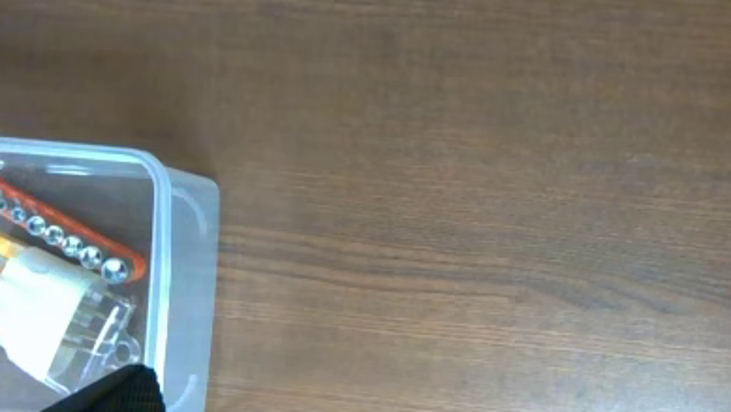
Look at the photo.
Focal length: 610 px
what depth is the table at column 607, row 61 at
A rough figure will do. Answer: 0.37 meters.
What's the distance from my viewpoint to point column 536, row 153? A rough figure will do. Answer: 0.38 meters.
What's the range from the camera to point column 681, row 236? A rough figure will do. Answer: 0.37 meters.
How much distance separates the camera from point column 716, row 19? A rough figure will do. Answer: 0.36 meters.
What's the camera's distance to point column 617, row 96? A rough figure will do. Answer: 0.37 meters.
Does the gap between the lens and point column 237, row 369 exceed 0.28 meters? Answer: Yes.
